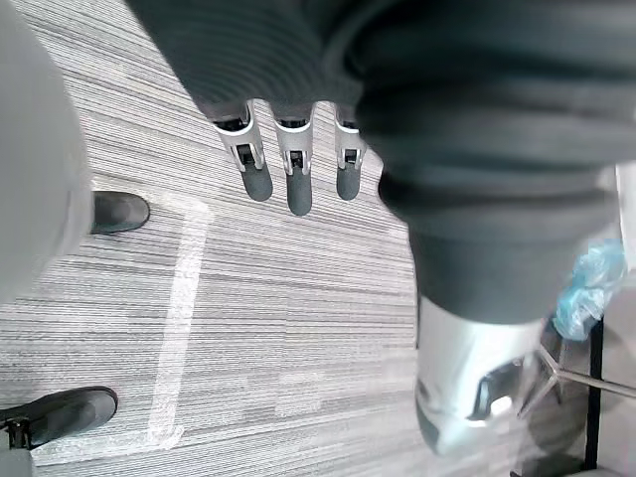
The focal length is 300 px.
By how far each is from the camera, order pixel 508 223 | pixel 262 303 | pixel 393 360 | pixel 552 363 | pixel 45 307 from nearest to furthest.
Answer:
pixel 508 223, pixel 45 307, pixel 262 303, pixel 393 360, pixel 552 363

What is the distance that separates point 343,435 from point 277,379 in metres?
0.234

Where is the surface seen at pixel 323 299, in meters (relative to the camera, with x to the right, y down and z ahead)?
(-0.007, 0.121, 0.687)

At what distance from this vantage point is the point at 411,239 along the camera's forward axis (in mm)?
68

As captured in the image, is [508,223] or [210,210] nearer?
[508,223]

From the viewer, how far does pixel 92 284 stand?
0.475 metres

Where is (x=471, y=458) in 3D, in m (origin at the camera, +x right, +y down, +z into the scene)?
(0.449, 0.657, 0.933)

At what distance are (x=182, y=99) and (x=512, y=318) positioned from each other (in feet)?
2.068

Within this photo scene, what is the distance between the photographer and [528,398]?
106.9 centimetres

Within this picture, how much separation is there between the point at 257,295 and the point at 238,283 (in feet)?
0.157

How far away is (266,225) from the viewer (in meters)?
0.619

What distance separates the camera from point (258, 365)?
610mm

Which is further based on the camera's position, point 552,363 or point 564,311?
point 552,363

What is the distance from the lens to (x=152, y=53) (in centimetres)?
52.3

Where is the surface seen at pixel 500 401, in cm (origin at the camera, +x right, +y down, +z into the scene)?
(4.5, 4.0, 7.9)

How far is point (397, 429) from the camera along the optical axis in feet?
2.603

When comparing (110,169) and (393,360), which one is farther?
(393,360)

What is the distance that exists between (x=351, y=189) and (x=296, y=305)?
0.503 metres

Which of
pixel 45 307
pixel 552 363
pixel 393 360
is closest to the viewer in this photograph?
pixel 45 307

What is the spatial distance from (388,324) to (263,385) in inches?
13.52

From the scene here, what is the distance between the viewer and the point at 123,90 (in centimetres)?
49.9

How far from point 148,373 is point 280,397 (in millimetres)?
260

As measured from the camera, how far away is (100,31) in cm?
48.4
